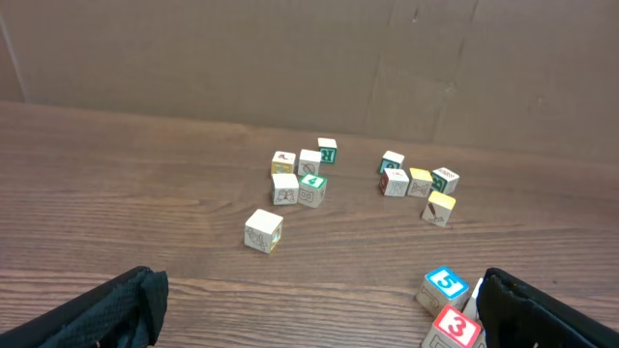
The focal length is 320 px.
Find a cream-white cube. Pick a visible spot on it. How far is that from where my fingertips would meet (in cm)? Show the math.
Where the fingertips would meet: pixel (307, 286), depth ≈ 9.5 cm
Cream-white cube: pixel (263, 225), depth ≈ 31.9 cm
Forward = object depth - fingertip depth = 31.9 - 9.5 = 22.4 cm
Right of the fingertips ≈ -4.7 cm
Down from the fingertips ≈ 1.8 cm
Straight-line distance = √(forward² + right² + down²) = √(22.4² + (-4.7)² + 1.8²) = 23.0 cm
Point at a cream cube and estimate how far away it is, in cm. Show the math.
Pixel: (441, 203)
Edge pixels: (433, 222), (444, 194)
Size in the image = √((444 - 433)² + (222 - 194)²) = 30 px
Physical size ≈ 3.9 cm
Depth = focal length × physical size / size in the image = 320 × 3.9 / 30 = 41.6 cm
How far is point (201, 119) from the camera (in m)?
0.61
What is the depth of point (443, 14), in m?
0.54
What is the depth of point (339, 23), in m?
0.54
